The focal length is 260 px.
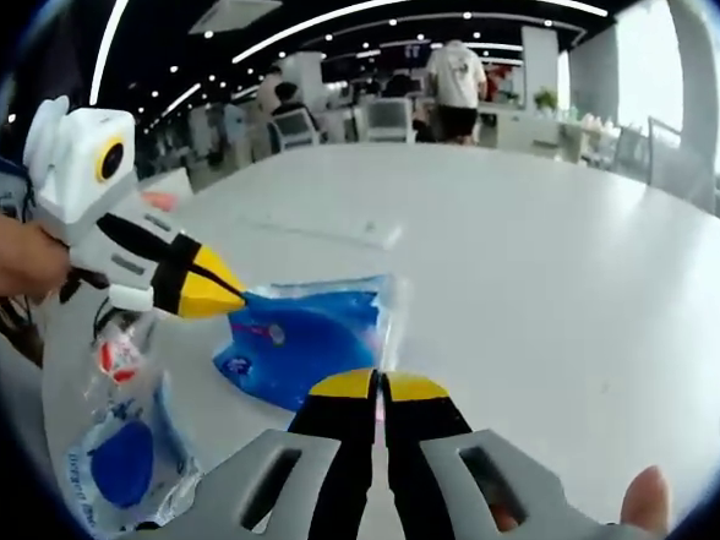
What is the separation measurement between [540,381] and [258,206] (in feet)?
1.740

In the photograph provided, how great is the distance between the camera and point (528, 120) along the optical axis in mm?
1925

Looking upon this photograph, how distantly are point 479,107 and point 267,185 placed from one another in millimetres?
2504

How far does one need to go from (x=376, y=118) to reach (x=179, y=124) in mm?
4184

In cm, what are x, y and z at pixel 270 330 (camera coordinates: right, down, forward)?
(-6.1, 4.1, 16.5)

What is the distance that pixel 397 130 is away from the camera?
6.840ft

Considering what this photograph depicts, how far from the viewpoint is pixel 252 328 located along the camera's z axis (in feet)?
0.551

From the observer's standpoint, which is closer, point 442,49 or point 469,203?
point 469,203

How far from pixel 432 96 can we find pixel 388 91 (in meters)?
0.428

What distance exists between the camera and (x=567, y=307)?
18.2 centimetres

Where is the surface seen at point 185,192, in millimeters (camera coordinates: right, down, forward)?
(-1441, -604, 1712)

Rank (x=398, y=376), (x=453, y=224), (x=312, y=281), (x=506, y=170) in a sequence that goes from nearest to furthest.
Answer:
(x=398, y=376), (x=312, y=281), (x=453, y=224), (x=506, y=170)

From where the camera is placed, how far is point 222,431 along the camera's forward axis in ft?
0.476

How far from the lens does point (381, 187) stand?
0.464 metres

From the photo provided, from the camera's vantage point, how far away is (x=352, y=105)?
306.3 centimetres

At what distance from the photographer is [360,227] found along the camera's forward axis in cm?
35.4

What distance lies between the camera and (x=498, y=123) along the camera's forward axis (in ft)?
6.844

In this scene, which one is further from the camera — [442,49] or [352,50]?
[352,50]

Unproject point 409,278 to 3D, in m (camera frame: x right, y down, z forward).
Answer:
(0.049, 0.009, 0.254)

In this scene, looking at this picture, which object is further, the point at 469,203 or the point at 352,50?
the point at 352,50

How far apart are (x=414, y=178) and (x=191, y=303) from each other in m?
0.465

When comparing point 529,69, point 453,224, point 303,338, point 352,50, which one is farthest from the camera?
point 352,50

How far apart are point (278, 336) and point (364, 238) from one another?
0.641 ft
